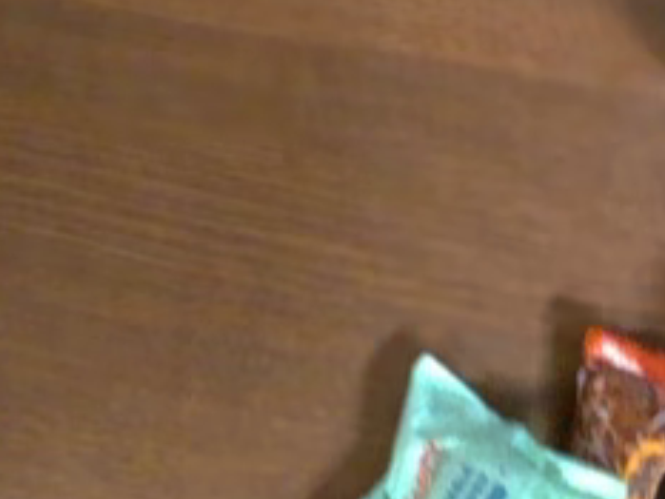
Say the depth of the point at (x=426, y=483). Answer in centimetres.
36
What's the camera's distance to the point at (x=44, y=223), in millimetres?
378
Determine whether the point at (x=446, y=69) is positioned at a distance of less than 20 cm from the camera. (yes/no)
No
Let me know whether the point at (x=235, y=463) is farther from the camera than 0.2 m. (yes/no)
Yes
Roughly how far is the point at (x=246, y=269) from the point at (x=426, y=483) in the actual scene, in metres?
0.11
